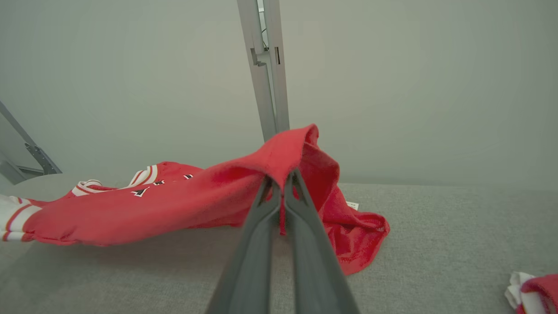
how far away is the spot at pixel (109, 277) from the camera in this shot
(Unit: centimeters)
Maybe 23.9 cm.
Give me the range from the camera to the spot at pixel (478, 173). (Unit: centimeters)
About 55.4 cm.
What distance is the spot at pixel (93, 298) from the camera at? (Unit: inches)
The camera is 8.7 in from the spot at pixel (93, 298).
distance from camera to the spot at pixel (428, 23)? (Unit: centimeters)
It's roughly 39.4 cm from the lens.
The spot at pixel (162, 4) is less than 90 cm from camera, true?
Yes.
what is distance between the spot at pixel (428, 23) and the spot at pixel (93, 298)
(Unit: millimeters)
Looks like 623 mm.
